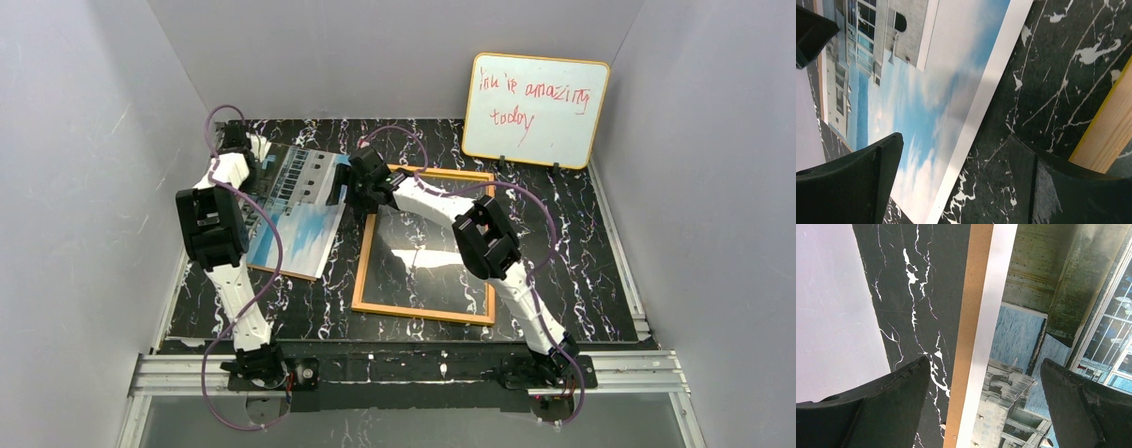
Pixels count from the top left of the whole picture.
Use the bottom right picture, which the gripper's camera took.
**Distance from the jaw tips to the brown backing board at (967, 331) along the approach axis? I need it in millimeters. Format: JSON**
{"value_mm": 26}

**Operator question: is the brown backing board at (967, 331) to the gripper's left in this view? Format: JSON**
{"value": true}

